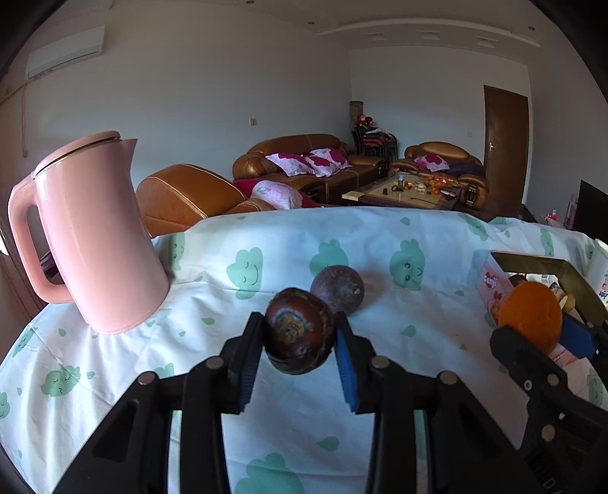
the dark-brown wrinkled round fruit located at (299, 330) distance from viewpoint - 0.10 m
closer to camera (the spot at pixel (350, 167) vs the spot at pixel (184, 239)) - The spot at pixel (184, 239)
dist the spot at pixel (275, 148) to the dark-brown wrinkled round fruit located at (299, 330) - 2.73 m
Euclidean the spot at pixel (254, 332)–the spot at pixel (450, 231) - 0.26 m
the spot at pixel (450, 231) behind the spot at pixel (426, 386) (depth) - 0.18 m
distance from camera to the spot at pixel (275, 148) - 2.47 m
